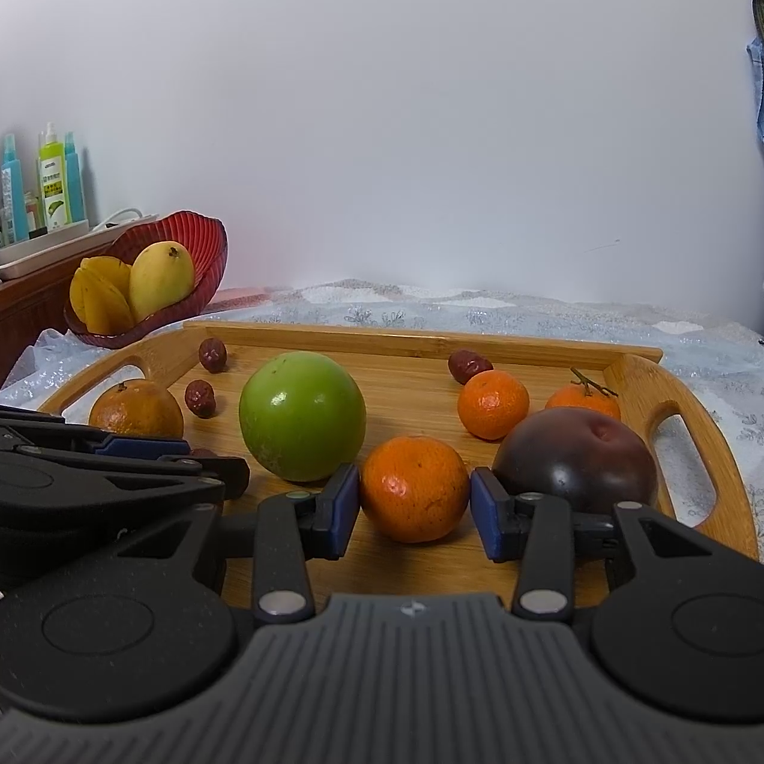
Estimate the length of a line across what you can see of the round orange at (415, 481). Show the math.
Actual size ~ 3.6 cm
Edge pixels: (415, 436), (415, 542)
Size in pixels = 542 - 436 = 106 px
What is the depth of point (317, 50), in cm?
48.6
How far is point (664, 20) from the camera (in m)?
0.37
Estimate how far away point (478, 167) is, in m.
0.53
